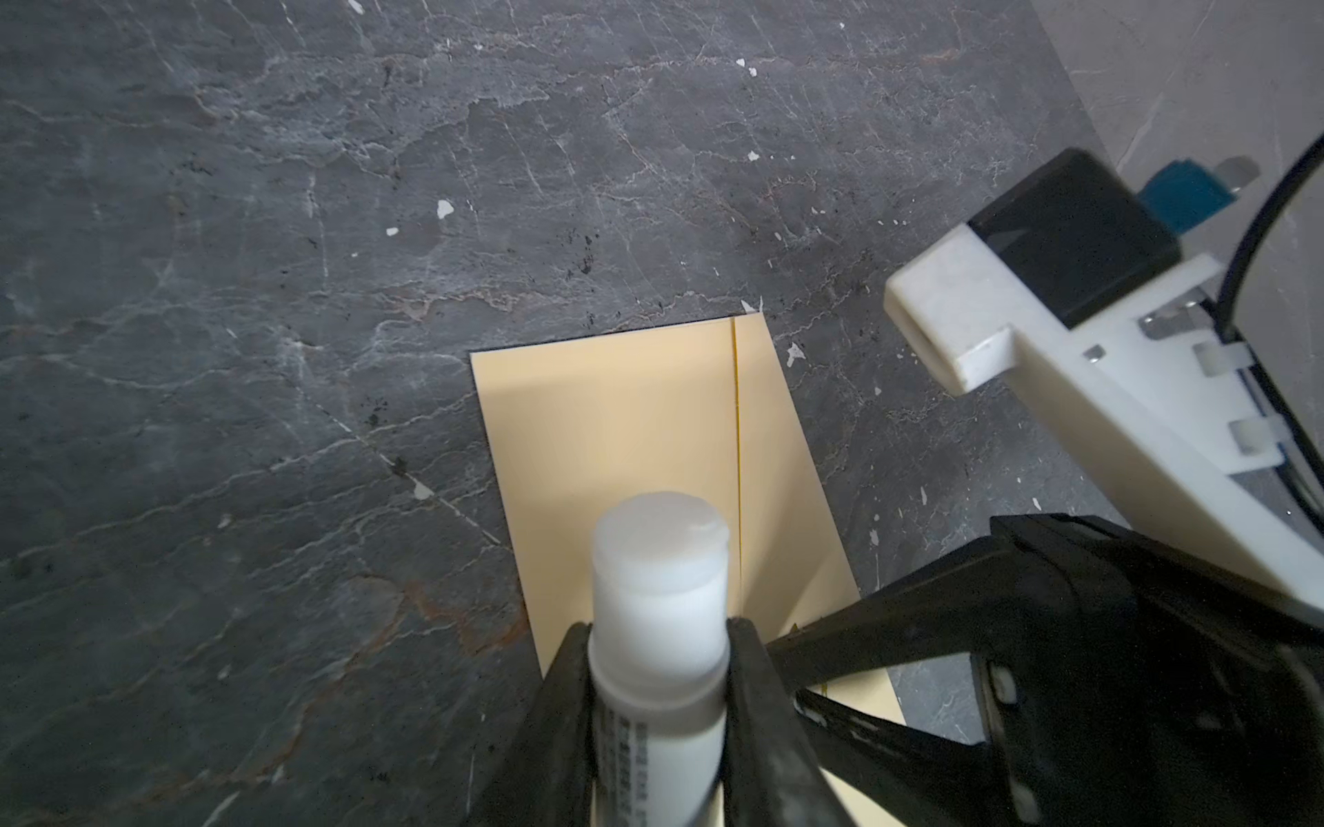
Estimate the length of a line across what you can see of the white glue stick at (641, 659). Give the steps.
Actual span ≈ 2.3 cm
Endpoints: (588, 659), (728, 659)
Span in pixels = 728 − 588 = 140 px
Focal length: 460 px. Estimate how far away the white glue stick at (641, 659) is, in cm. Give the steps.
Distance from the camera = focal length × actual span ÷ span in pixels = 460 × 2.3 ÷ 140 = 7.6 cm
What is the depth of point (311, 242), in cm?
12.1
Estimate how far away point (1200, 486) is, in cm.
8.3
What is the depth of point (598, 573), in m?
0.072
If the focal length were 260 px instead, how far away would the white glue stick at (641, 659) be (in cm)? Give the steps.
Distance from the camera = focal length × actual span ÷ span in pixels = 260 × 2.3 ÷ 140 = 4.3 cm
